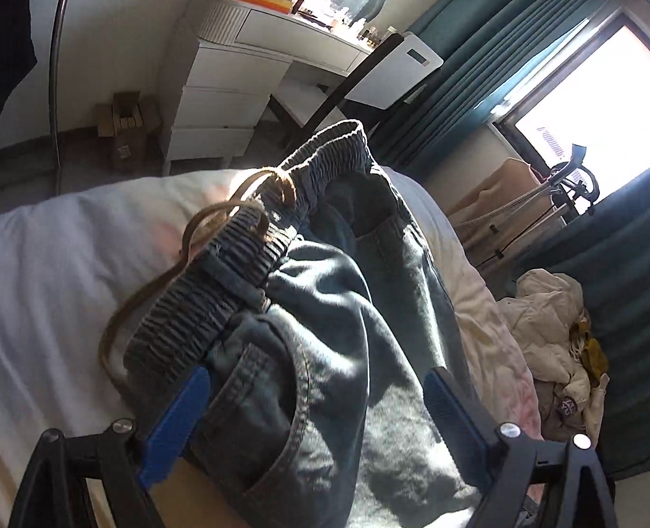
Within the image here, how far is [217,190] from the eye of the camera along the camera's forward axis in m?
0.296

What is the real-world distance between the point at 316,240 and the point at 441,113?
1400 mm

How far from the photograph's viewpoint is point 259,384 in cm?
14.9

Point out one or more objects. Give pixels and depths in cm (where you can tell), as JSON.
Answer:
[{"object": "brown drawstring", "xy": [201, 229]}, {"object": "white dresser", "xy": [230, 83], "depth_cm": 76.5}]

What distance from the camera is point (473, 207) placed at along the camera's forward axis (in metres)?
1.267

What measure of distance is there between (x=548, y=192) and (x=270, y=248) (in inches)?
49.96

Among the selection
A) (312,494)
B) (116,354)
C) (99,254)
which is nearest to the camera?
(312,494)

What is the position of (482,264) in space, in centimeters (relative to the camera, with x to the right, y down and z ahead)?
(69.5, -0.7, 115.0)

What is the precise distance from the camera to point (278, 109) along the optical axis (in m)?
1.005

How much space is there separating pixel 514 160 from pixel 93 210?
4.851 feet

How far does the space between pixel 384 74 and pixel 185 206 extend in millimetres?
858

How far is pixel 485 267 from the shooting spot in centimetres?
115.7

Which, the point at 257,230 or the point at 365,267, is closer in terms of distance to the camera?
the point at 257,230

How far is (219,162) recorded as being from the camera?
1.154 metres

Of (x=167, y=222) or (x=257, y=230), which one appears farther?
(x=167, y=222)

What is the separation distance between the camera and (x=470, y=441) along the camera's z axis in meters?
0.064

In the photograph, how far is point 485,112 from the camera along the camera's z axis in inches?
45.98

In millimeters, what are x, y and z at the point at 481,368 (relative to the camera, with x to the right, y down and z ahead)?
(254, 162, 396)
